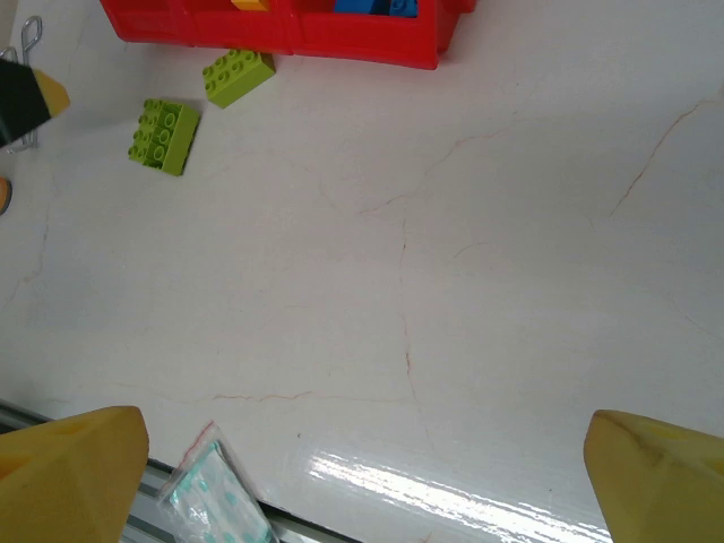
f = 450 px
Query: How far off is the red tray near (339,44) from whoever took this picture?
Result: About 30.1 centimetres from the camera.
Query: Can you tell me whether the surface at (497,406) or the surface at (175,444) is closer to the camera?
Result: That would be the surface at (497,406).
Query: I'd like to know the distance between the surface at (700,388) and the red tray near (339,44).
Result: About 29.1 centimetres, straight-line.
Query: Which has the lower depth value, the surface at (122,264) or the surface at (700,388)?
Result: Looks like the surface at (700,388).
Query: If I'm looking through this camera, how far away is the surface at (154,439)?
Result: That's 38.8 centimetres.
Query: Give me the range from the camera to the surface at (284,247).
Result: Approximately 34.9 centimetres.
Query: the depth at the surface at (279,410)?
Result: It's 33.0 centimetres away.
